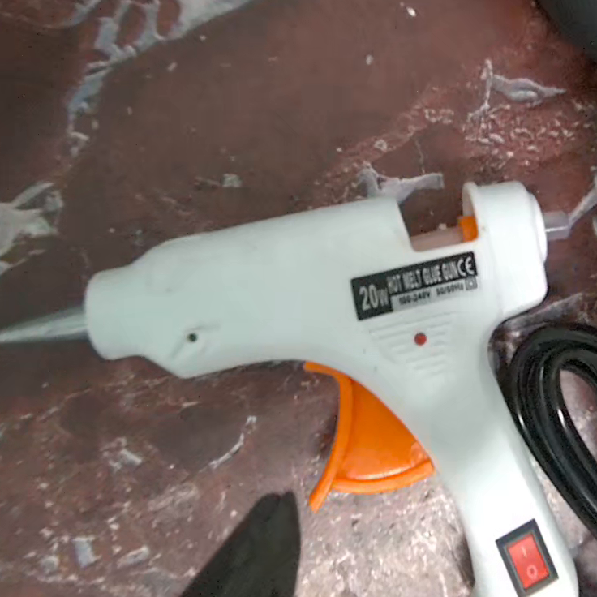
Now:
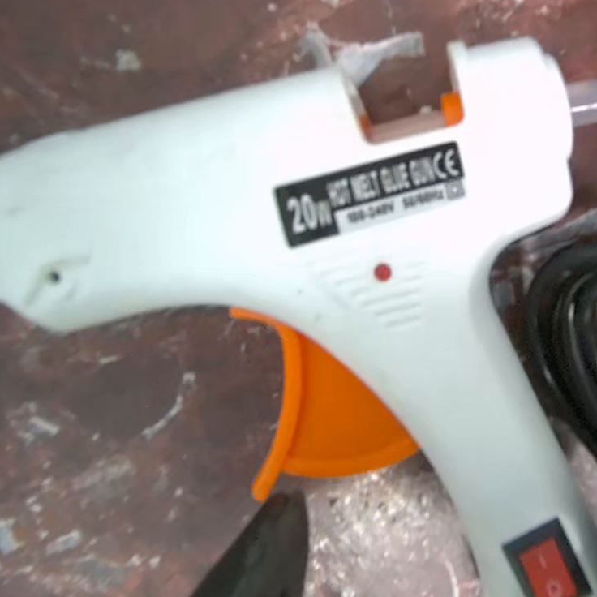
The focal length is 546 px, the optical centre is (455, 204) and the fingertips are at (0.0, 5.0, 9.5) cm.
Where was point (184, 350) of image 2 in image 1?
[250, 398]
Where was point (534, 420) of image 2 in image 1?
[519, 448]
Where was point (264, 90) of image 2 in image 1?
[344, 210]
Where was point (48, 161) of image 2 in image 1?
[193, 254]
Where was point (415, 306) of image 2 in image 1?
[441, 363]
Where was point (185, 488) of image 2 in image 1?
[239, 510]
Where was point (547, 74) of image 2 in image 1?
[531, 208]
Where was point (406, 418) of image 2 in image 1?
[428, 446]
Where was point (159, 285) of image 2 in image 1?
[266, 344]
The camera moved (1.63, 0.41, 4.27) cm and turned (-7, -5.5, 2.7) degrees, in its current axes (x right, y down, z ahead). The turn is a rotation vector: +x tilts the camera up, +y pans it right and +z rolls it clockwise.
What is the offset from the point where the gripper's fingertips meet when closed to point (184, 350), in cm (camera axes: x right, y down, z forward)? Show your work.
Same point in image 1: (250, 398)
Lens distortion: small
With the camera's turn undone = (250, 398) rotated by (7, 5.5, -2.7) degrees = (321, 329)
Shift in x = 321 - 184 = 137 px
Pixels from centre = 321 - 455 = -134 px
Depth = (focal length × move right - pixels from centre × move ahead) / shift = (546 × 1.63 - (-134) × 4.27) / 137 = (889.98 - (-572.18)) / 137 = 1462.16 / 137 = 10.7 cm
Right of the camera ≈ -5.3 cm
Down from the camera ≈ 2.7 cm
From the fingertips = (right, down, depth) - fingertips = (-5.3, 2.7, 10.7) - (0.0, 5.0, 9.5) = (-5.3, -2.3, 1.2) cm
Between the fingers? no
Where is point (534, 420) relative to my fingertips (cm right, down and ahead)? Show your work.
Same point in image 1: (519, 448)
Lens distortion: small, but non-square pixels can throw off triangulation
Estimated depth ≈ 9.2 cm
Right of the camera ≈ 1.3 cm
Down from the camera ≈ 3.4 cm
From the fingertips = (right, down, depth) - fingertips = (1.3, 3.4, 9.2) - (0.0, 5.0, 9.5) = (1.3, -1.6, -0.3) cm
Between the fingers? maybe
